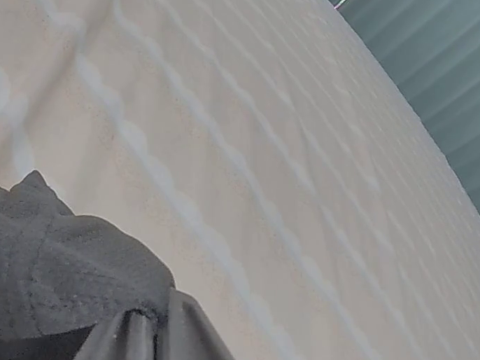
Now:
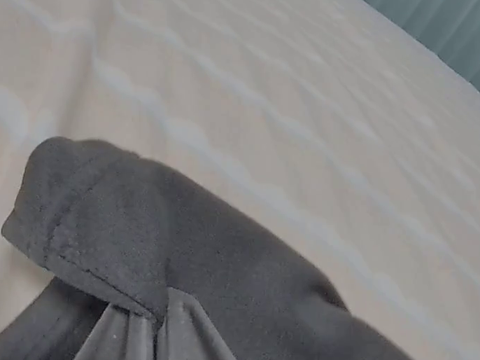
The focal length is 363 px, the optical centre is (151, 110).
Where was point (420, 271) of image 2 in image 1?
[297, 306]
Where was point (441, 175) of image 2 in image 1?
[362, 233]
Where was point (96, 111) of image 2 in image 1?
[64, 100]
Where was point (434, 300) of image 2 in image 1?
[301, 334]
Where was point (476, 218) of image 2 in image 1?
[382, 281]
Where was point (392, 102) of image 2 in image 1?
[344, 155]
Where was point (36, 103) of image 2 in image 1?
[18, 82]
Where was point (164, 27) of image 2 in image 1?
[150, 37]
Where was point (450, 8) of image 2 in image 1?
[452, 79]
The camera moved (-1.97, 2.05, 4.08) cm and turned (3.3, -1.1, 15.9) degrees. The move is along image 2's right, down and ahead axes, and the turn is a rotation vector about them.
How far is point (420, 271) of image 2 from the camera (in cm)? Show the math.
In image 1: (297, 306)
Lens distortion: too large to triangulate
Depth ~ 18.2 cm
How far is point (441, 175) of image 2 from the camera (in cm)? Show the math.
In image 1: (362, 233)
Lens distortion: too large to triangulate
Depth ~ 29.4 cm
